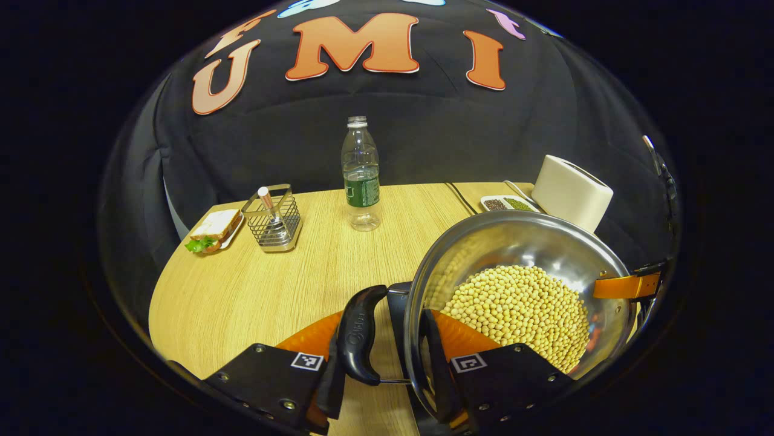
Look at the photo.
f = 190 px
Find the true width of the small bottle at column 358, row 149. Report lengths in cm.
5.4 centimetres.

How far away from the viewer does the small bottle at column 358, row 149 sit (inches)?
9.9 inches.

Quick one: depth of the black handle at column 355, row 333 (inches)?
3.4 inches.

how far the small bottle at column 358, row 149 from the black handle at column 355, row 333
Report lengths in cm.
24.7 centimetres.

